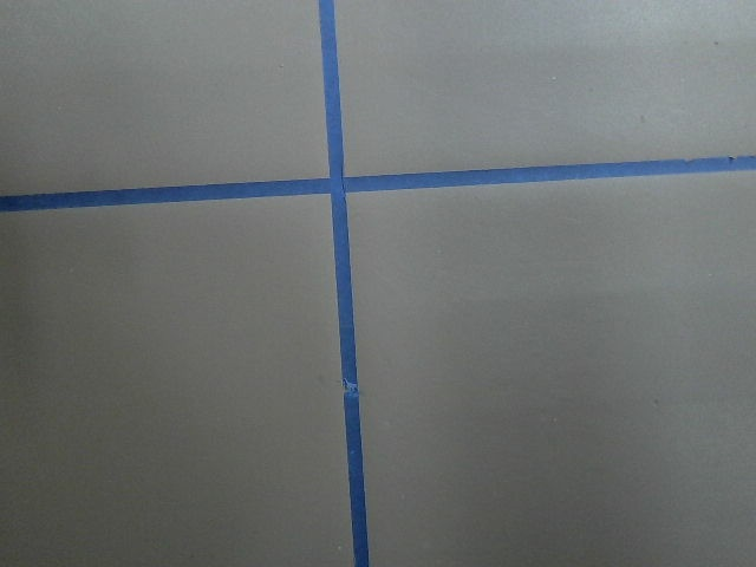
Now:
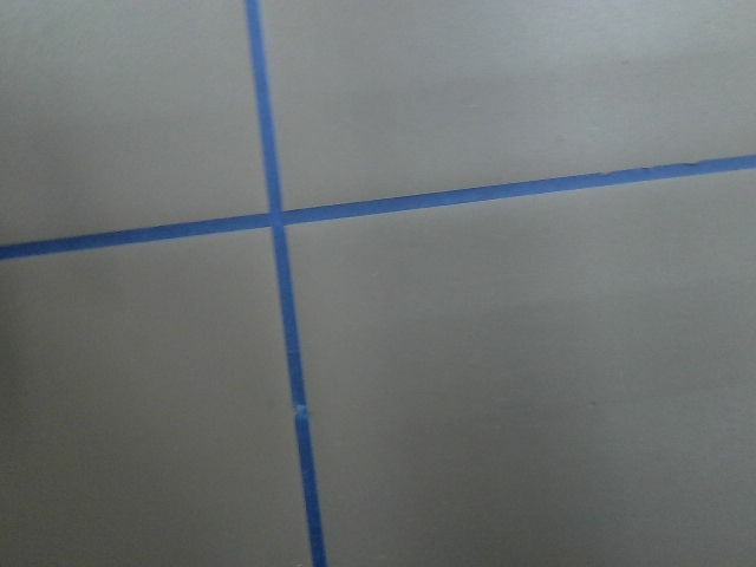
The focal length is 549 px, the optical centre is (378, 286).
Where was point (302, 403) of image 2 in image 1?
[354, 381]
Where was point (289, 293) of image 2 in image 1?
[346, 265]
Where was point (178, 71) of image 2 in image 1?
[242, 19]
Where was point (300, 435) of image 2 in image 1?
[349, 414]
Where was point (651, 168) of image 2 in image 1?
[735, 157]
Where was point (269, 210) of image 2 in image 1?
[330, 176]
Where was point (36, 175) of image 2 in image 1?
[83, 121]
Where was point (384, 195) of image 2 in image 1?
[453, 167]
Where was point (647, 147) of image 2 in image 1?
[733, 134]
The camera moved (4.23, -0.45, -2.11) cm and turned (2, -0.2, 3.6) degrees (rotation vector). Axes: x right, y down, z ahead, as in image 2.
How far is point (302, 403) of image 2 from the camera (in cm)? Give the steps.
In image 1: (354, 381)
Lens distortion: small
Corrected for the turn = (354, 381) rotated by (-2, 0.2, -3.6) degrees = (362, 402)
Parallax in x = 362 - 302 = 60 px
Pixels from centre = 362 - 378 = -16 px
Depth = (focal length * move right - pixels from centre * move ahead) / parallax = (549 * 4.23 - (-16) * (-2.11)) / 60 = (2322.27 - 33.76) / 60 = 2288.51 / 60 = 38.1 cm
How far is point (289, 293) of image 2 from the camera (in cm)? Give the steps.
In image 1: (346, 265)
Lens distortion: small
Corrected for the turn = (346, 265) rotated by (-2, 0.2, -3.6) degrees = (347, 286)
Parallax in x = 347 - 289 = 58 px
Pixels from centre = 347 - 378 = -31 px
Depth = (focal length * move right - pixels from centre * move ahead) / parallax = (549 * 4.23 - (-31) * (-2.11)) / 58 = (2322.27 - 65.41) / 58 = 2256.86 / 58 = 38.9 cm
